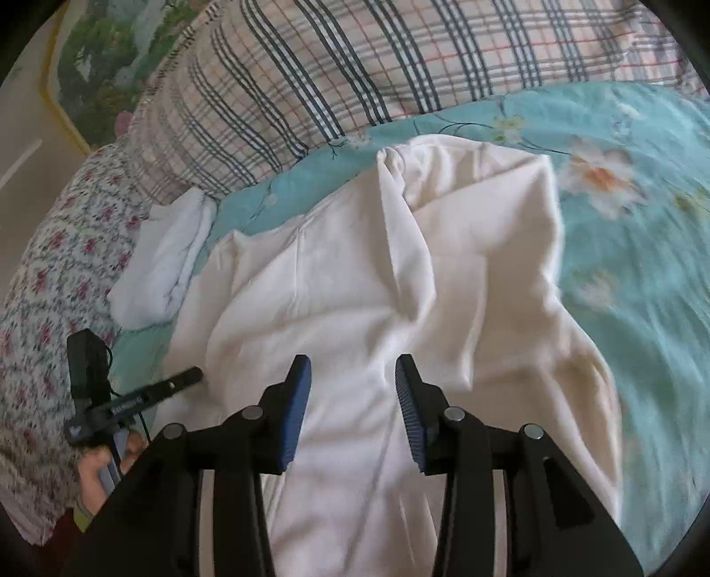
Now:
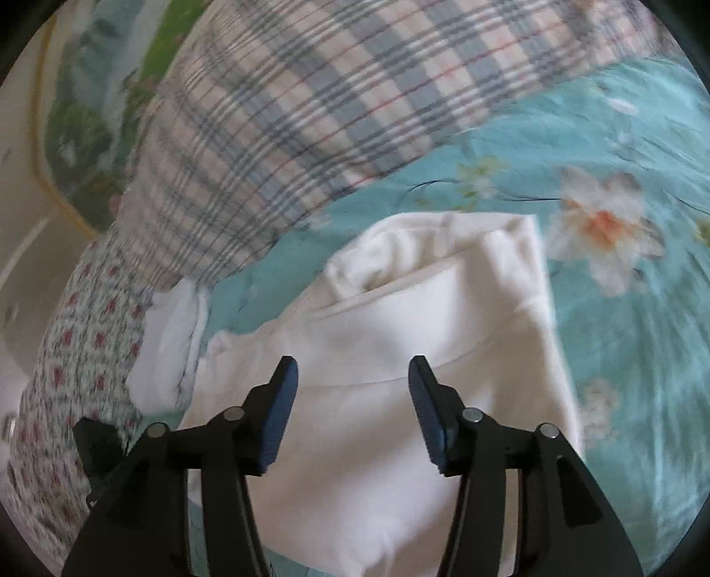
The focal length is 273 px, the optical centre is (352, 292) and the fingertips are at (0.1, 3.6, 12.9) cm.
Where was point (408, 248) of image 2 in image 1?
[447, 163]
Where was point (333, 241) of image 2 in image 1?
[370, 154]
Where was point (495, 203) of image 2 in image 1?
[519, 147]
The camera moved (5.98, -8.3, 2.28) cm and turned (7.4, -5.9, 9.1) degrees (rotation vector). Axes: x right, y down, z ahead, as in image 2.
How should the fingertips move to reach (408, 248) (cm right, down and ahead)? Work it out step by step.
Same point in image 1: (447, 163)
Lens distortion: too large to triangulate
Estimated depth ≈ 23.5 cm
Right of the camera = (x - centre x) × depth / focal length = (408 - 352) × 23.5 / 273 = 4.8 cm
Down from the camera = (y - centre y) × depth / focal length = (248 - 292) × 23.5 / 273 = -3.8 cm
Offset = (right, down, depth) - fingertips = (4.8, -3.8, 23.5) - (0.1, 3.6, 12.9) = (4.7, -7.4, 10.6) cm
Between the fingers? no
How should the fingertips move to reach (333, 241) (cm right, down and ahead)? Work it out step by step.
Same point in image 1: (370, 154)
Lens distortion: too large to triangulate
Estimated depth ≈ 34.2 cm
Right of the camera ≈ -2.5 cm
Down from the camera ≈ -6.6 cm
Offset = (right, down, depth) - fingertips = (-2.5, -6.6, 34.2) - (0.1, 3.6, 12.9) = (-2.6, -10.2, 21.3) cm
Between the fingers? no
